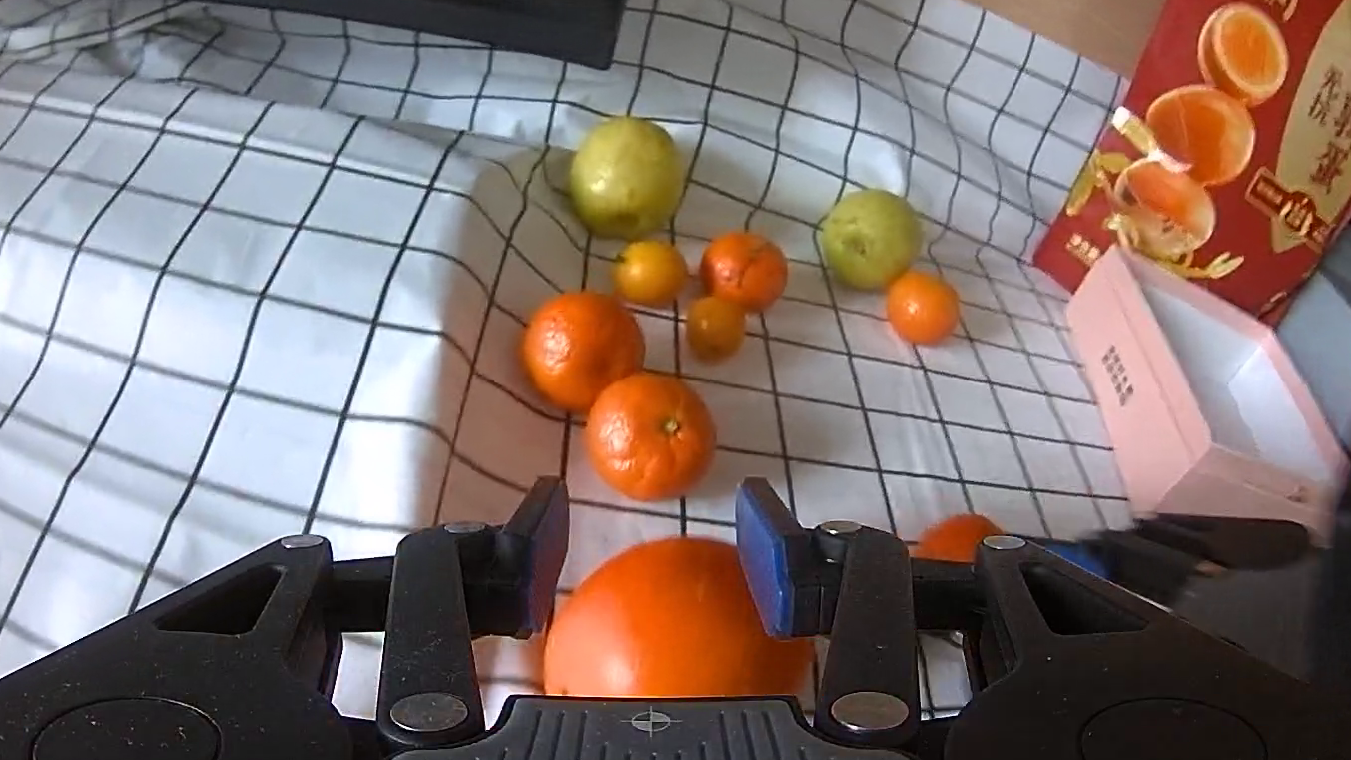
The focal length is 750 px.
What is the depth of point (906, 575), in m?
0.086
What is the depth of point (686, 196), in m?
0.433
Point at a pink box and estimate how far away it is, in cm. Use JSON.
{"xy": [1175, 432], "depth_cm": 32.8}
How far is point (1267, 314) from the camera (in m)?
0.470
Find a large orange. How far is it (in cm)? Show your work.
Pixel: (582, 338)
Edges: (533, 382), (627, 309)
Apparent span = √((627 - 533)² + (382 - 309)²) = 119 px
True span ≈ 4.6 cm
Distance = focal length × true span / apparent span = 750 × 4.6 / 119 = 29.0 cm
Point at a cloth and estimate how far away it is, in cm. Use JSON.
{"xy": [194, 284], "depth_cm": 25.7}
